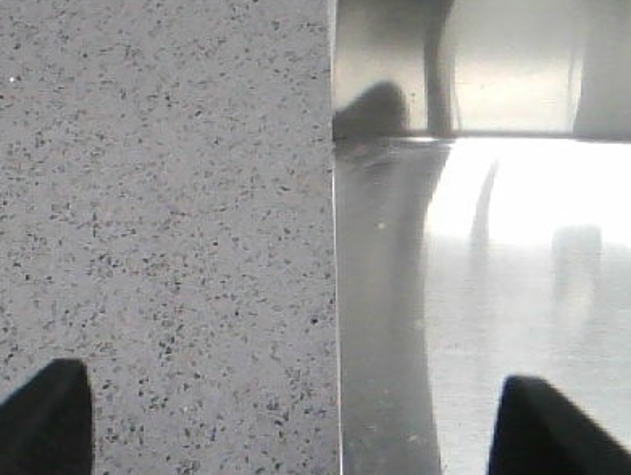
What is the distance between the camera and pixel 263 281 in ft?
0.98

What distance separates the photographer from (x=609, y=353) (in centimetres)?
51.4

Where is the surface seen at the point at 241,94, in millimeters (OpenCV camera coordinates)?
(-32, -61, 337)

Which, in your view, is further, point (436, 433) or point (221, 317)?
point (436, 433)

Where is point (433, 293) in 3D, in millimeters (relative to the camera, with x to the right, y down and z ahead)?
(75, 35, 519)

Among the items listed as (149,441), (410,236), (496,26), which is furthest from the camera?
(410,236)

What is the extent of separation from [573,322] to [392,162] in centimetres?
15.4

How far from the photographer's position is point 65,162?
31.7cm

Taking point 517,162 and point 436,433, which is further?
point 517,162

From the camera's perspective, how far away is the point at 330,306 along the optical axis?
29.6cm

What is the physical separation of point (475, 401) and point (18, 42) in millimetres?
334

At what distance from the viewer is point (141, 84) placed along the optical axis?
336 mm

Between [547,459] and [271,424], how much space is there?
0.19 m

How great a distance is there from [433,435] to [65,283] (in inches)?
10.77

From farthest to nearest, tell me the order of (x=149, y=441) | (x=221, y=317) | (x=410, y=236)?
(x=410, y=236) → (x=221, y=317) → (x=149, y=441)

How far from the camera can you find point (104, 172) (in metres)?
0.32

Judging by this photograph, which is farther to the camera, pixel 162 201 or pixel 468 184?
pixel 468 184

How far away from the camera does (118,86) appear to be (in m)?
0.34

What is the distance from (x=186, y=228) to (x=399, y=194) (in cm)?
26.1

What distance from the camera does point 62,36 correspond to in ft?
1.13

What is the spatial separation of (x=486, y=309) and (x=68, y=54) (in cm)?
30.5

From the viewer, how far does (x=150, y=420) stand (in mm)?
274

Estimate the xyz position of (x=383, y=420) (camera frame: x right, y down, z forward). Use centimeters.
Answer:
(4.0, 10.9, 48.7)
